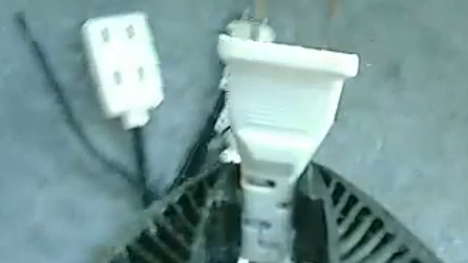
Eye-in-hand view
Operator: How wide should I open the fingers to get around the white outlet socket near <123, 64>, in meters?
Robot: 0.032 m.
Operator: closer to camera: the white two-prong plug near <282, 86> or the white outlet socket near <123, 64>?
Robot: The white two-prong plug.
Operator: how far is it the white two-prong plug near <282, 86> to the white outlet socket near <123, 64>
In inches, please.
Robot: 8.8 in.
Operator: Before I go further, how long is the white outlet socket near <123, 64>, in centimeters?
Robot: 5.8 cm.
